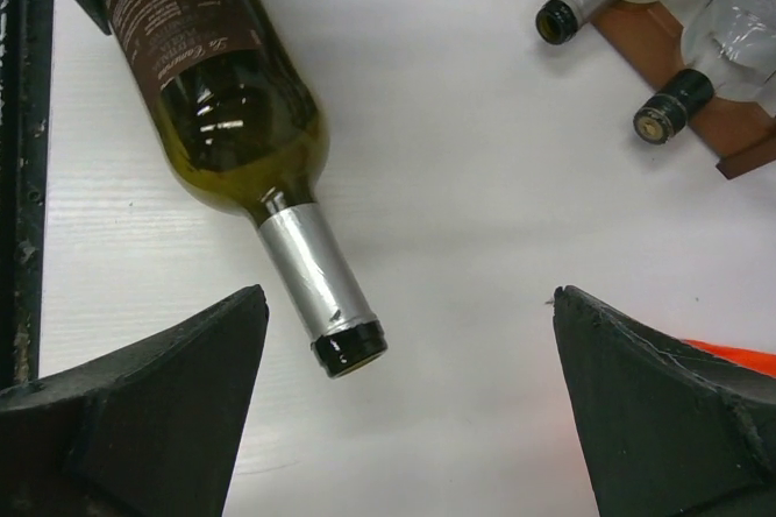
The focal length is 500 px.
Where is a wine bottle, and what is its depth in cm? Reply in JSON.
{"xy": [229, 100], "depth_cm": 18.6}
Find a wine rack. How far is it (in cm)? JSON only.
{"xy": [747, 135], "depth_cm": 34.7}
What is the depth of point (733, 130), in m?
0.352
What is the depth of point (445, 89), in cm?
33.8
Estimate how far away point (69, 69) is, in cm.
28.9
